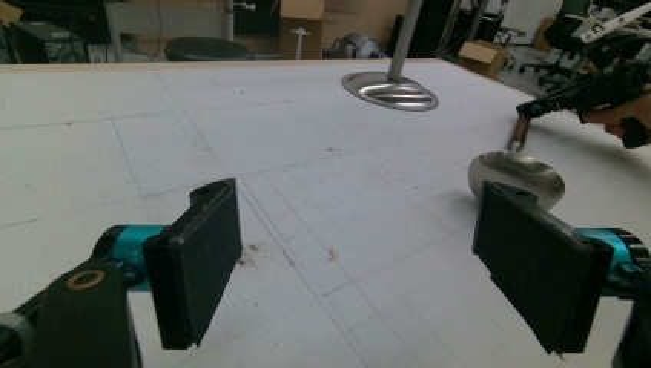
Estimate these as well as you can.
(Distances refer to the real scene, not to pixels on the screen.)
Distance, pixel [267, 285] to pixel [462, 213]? 17.4 cm
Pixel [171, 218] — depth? 21.8 cm
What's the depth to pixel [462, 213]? 27.6 cm
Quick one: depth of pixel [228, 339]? 15.9 cm
